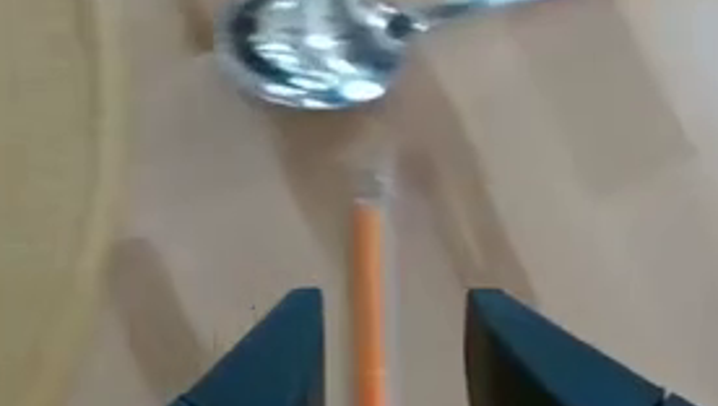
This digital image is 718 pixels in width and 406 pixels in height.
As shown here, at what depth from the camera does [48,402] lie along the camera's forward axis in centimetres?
23.4

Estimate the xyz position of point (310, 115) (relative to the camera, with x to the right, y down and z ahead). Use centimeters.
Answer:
(-1.5, -2.7, 26.4)

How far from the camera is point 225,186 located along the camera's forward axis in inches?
10.05

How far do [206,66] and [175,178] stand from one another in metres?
0.036

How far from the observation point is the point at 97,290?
24.3 cm

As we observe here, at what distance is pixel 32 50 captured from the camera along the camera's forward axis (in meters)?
0.246

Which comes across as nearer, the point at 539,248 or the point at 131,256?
the point at 131,256

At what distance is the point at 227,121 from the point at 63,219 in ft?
0.184

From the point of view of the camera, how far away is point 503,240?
0.889 ft

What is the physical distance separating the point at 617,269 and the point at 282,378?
0.715ft

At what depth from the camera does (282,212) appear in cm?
25.8

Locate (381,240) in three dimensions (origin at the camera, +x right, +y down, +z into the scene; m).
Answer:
(0.006, 0.011, 0.263)

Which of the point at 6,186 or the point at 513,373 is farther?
the point at 6,186

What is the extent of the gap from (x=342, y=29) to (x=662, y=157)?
11.7 cm

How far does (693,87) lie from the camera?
0.962 feet

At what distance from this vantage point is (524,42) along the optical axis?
28.2cm

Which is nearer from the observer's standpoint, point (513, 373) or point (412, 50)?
point (513, 373)

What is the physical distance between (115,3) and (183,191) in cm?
6.1

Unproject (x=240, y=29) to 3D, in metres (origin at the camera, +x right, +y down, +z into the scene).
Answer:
(-0.035, -0.051, 0.249)

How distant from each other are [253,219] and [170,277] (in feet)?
0.098

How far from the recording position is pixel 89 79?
0.248m

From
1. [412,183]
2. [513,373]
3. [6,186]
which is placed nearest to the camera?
[513,373]

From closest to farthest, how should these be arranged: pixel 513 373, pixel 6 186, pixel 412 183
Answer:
pixel 513 373 < pixel 6 186 < pixel 412 183
